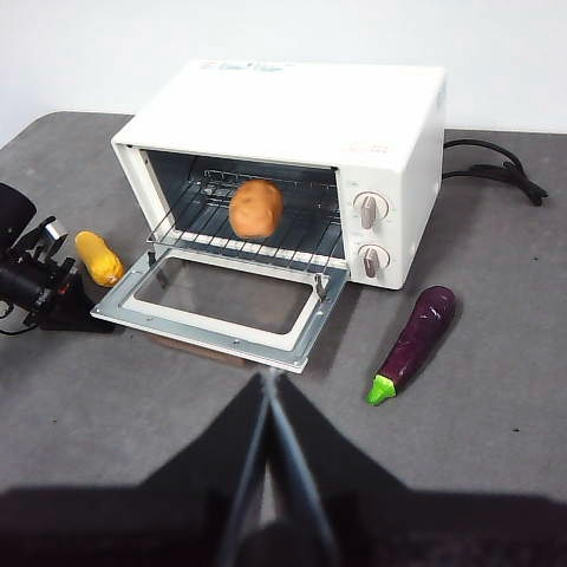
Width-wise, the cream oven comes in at 38.1 centimetres.
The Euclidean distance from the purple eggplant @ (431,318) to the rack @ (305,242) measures 18.5 centimetres.
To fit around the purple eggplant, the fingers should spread 3.8 centimetres.
